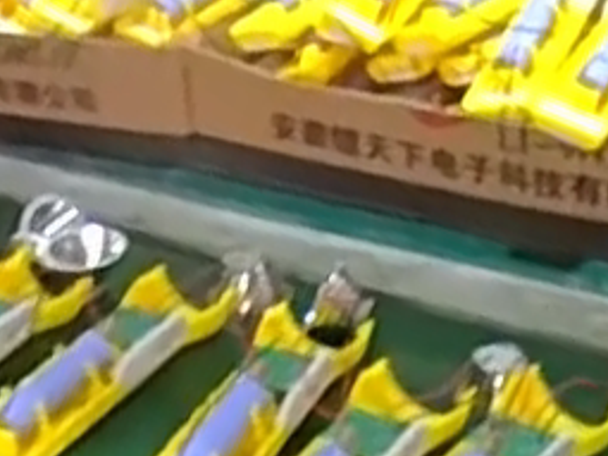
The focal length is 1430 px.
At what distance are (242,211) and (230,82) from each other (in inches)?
3.23

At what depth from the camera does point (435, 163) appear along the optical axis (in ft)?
2.614

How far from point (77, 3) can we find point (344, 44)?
6.76 inches

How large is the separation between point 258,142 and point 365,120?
0.074 meters

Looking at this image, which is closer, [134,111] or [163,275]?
[163,275]

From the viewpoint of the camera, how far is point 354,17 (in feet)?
2.640

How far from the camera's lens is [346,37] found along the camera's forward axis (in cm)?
81.6

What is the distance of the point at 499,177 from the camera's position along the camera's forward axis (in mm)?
778

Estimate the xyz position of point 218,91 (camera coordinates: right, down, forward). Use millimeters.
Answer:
(-51, -82, 856)

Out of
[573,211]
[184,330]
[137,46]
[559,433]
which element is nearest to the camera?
[559,433]

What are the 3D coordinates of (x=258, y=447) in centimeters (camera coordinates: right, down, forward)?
(-1.9, 9.4, 61.5)

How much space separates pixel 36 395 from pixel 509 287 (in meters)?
0.251

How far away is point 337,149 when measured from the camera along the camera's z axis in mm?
827

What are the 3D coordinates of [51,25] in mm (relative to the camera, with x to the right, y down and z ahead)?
(-154, -124, 873)

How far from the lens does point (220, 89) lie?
0.856 meters

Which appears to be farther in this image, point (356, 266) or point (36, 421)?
point (356, 266)

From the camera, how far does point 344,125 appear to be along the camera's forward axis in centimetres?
81.7

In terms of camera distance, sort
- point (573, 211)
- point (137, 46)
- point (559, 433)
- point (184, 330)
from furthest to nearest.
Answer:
point (137, 46)
point (573, 211)
point (184, 330)
point (559, 433)

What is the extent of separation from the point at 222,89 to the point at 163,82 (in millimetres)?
40

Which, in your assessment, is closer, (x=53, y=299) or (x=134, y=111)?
(x=53, y=299)

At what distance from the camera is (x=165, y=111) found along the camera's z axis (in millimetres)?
883

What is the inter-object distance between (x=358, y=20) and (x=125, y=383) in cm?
26.0

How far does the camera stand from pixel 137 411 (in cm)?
66.9
